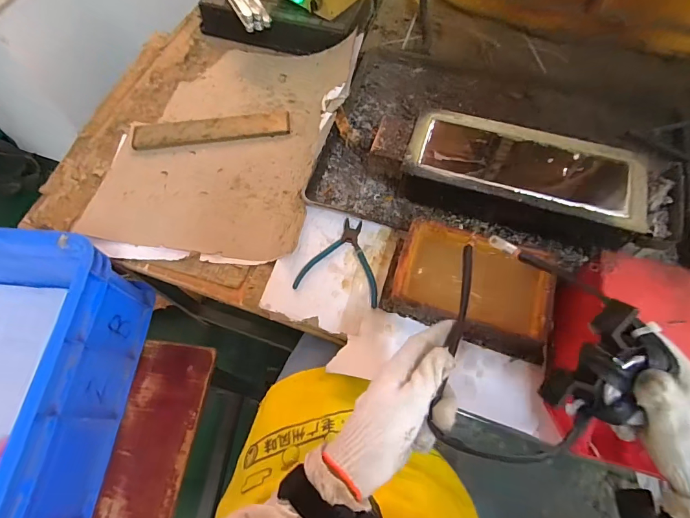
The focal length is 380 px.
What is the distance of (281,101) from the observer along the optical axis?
77.7 centimetres

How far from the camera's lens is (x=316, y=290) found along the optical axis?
573 mm

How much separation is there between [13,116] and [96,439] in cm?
146.8

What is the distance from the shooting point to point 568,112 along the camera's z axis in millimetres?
728

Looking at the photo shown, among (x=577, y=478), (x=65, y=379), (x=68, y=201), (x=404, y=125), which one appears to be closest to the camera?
(x=65, y=379)

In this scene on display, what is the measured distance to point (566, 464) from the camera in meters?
1.253

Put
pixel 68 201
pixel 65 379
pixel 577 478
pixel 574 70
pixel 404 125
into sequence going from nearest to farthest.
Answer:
1. pixel 65 379
2. pixel 404 125
3. pixel 68 201
4. pixel 574 70
5. pixel 577 478

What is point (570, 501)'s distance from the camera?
120.2cm

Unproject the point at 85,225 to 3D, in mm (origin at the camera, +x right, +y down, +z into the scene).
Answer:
(-456, -59, 661)

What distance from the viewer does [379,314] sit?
21.79 inches

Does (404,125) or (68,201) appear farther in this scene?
(68,201)

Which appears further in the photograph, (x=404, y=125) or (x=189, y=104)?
(x=189, y=104)

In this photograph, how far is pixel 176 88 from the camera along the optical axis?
80.3cm

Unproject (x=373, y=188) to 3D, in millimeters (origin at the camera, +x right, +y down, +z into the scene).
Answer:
(50, -123, 651)

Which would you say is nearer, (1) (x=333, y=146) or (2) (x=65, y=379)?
(2) (x=65, y=379)

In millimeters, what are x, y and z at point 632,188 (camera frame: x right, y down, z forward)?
(418, -103, 546)

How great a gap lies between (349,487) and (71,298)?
1.407ft

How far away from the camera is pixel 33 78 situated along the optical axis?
52.05 inches

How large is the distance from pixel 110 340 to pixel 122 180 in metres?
0.307

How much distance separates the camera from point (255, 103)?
2.573ft

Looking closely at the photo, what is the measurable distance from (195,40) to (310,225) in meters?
0.597

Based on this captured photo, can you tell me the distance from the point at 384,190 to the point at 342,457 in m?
0.451

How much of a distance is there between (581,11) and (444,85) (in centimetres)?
35.8
